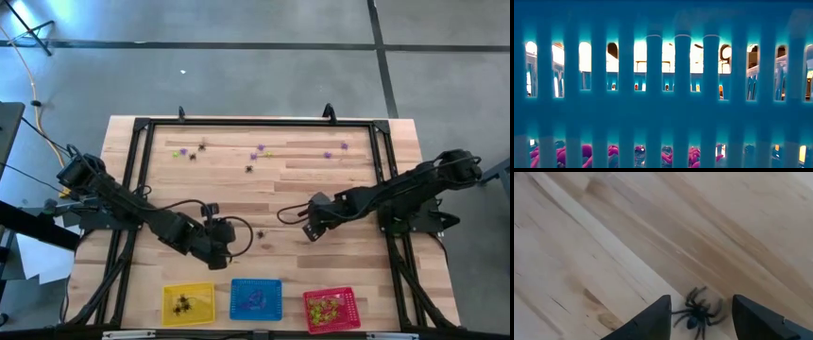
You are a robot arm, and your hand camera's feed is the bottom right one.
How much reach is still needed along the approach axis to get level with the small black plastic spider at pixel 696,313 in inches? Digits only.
0.3
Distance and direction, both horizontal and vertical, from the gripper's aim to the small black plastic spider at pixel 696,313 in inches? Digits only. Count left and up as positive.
[+0.1, -0.5]
